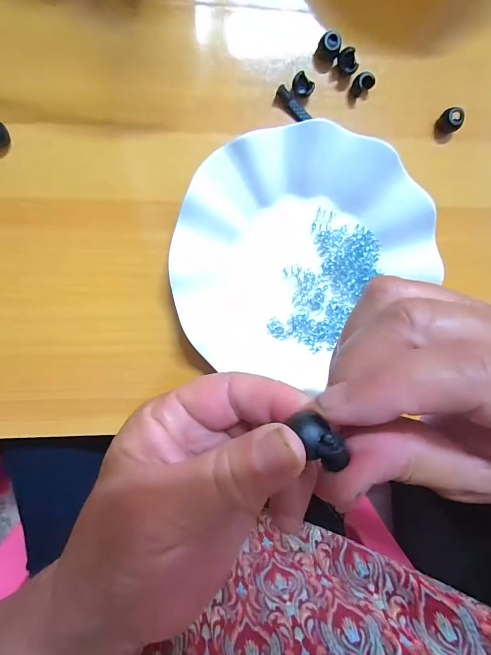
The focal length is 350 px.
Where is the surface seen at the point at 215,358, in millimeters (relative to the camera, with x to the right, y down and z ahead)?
(-21, 22, 245)

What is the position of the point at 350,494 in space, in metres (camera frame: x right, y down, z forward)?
(0.032, 0.051, 0.105)

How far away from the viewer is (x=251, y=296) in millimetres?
256

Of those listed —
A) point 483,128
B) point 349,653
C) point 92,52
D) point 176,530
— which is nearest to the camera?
point 176,530

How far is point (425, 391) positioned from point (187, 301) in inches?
6.83

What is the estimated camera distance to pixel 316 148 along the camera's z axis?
9.20 inches

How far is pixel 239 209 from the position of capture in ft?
0.788

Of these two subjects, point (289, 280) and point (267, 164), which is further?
point (289, 280)

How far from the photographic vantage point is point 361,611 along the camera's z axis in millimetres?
218

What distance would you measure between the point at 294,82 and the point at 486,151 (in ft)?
0.573

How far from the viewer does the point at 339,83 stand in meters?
0.246

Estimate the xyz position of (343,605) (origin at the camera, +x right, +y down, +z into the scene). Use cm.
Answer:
(6.3, 17.8, 22.2)

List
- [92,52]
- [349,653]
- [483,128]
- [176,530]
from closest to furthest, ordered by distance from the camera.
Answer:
1. [176,530]
2. [349,653]
3. [92,52]
4. [483,128]

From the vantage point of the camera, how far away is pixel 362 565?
0.812 feet

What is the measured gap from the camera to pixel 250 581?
24.5 cm

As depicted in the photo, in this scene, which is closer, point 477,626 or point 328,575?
point 477,626

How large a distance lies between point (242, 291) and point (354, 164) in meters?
0.116

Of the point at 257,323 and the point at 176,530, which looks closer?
the point at 176,530

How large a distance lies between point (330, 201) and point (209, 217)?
0.287ft

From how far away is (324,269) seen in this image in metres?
0.257

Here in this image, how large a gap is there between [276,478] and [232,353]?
0.474 feet

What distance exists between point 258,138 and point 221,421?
0.183 metres

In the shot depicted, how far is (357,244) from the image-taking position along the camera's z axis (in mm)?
255
